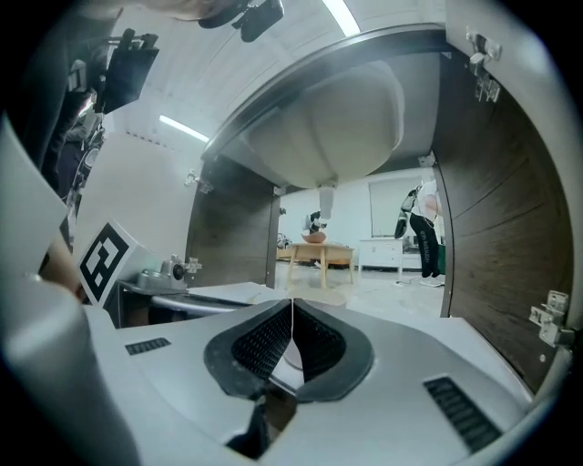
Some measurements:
From the viewpoint of this photo, the spot at [221, 283] is 49 centimeters away.
The pale sink bowl at [327, 119] sits 25 centimeters from the camera.
The camera sees the spot at [395, 274] at a depth of 238 centimeters.
The distance from the camera to the spot at [180, 268] comes out to 13 centimeters.
Relative to the camera, the spot at [291, 106] is deeper than the spot at [329, 324] by 18 centimeters.
The camera is separated from the spot at [235, 248] by 55 centimeters.
